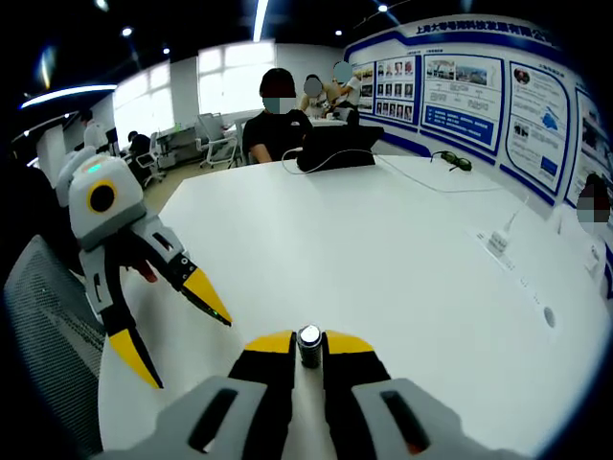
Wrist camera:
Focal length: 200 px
Operator: How much extra depth does the spot at column 325, row 164 have over the spot at column 351, row 186? A rough figure will do.
Robot: 8 centimetres.
Operator: Of the two, the spot at column 244, row 283 and the spot at column 150, row 180, which one is farther back?
Robot: The spot at column 150, row 180.
Operator: The spot at column 403, row 375 — depth? A rough figure will do.
Robot: 13 centimetres.
Operator: Is the spot at column 262, row 208 out past 20 centimetres from the camera?
Robot: Yes.
